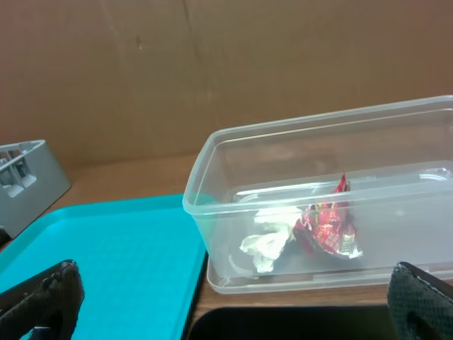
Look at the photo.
Tell me the along-axis distance from the gripper's tips to the red wrapper. (Unit: millimetres) Answer in a sentence. Along the gripper's pointing direction, the red wrapper lies ahead of the fingertips by 158 millimeters.
Looking at the image, is the teal tray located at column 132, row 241 situated on the gripper's left or right? Answer in a sentence. For alignment with the teal tray, the direction of travel is left.
how much to nudge the hand left or right for the red wrapper
(Unit: millimetres) Answer in a sentence. To be in line with the red wrapper, the fingertips should slide 79 millimeters to the right.
In the direction the fingers point, how far is the teal tray ahead of the jaws? (Unit: millimetres) Answer in a sentence. Only counting the approach direction, the teal tray is forward of the fingertip plane by 272 millimeters.
